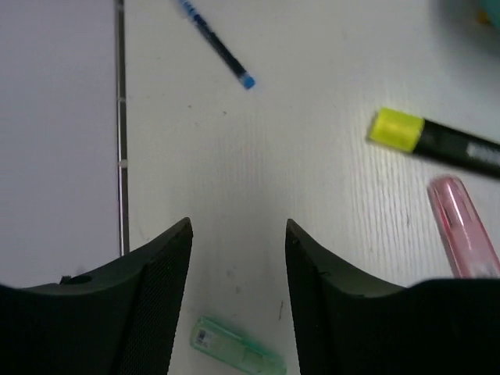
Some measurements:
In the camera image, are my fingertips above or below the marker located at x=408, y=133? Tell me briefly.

The fingertips appear below the marker located at x=408, y=133 in the camera image.

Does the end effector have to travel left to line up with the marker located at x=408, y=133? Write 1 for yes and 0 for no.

0

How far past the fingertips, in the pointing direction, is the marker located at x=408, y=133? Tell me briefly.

Around 9.6 centimetres to go.

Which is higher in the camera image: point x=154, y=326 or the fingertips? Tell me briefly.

The fingertips are higher in the camera image.

